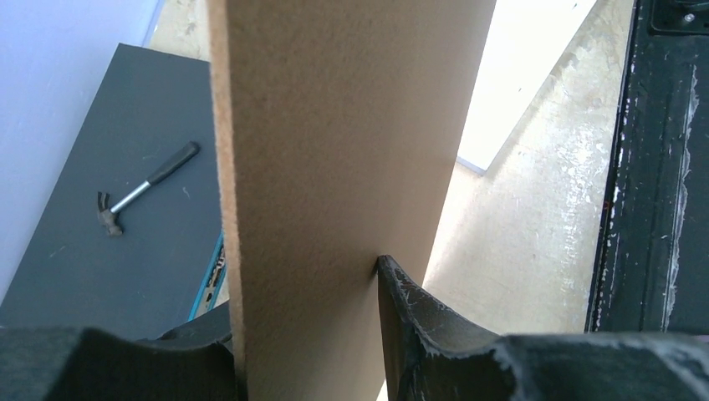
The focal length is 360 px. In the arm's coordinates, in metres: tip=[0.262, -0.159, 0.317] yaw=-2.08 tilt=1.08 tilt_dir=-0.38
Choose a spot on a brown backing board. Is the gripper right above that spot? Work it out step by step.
Brown backing board: pixel (343, 75)
Where the gripper would land: (411, 281)
Offset right in the image ≈ 0.023 m (measured in the arm's xy plane; from this camera angle, the point appears left of the landing spot)
Offset up in the image ≈ 0.032 m
Image right, in the arm's axes = (cos(yaw), sin(yaw)) = (cos(-2.08), sin(-2.08)) = (-0.487, -0.873)
Image up, in the arm's axes = (-sin(yaw), cos(yaw)) = (0.873, -0.487)
Move = offset right * image right + offset up * image up = 0.023 * (-0.487, -0.873) + 0.032 * (0.873, -0.487) = (0.017, -0.036) m
Target = tip + move = (0.262, -0.159) + (0.017, -0.036) = (0.279, -0.195) m
Length of the move = sqrt(0.017^2 + (-0.036)^2) = 0.040 m
Lined up (within 0.02 m)? 0.040 >= 0.02, so no
